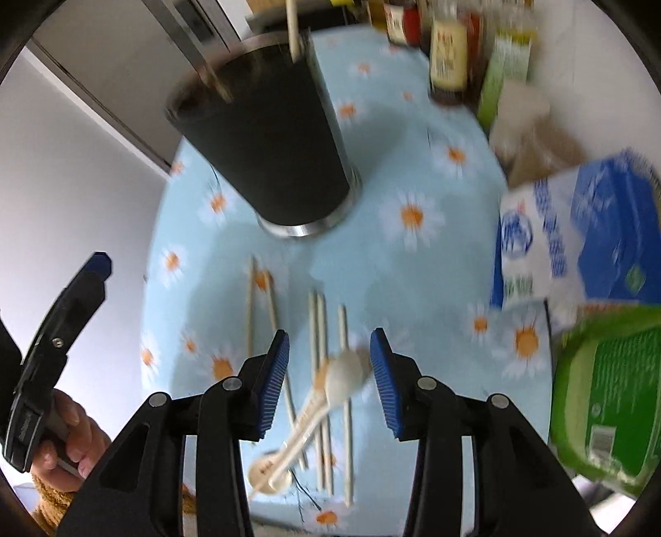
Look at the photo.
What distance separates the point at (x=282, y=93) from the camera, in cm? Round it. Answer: Approximately 11cm
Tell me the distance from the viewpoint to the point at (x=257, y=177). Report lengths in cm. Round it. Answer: Approximately 16cm
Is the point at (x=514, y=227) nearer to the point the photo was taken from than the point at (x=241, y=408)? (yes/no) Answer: No
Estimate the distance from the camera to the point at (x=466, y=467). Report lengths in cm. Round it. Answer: Approximately 15cm
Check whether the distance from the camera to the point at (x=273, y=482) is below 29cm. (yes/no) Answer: Yes
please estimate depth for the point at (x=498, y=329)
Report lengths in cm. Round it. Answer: Approximately 18cm
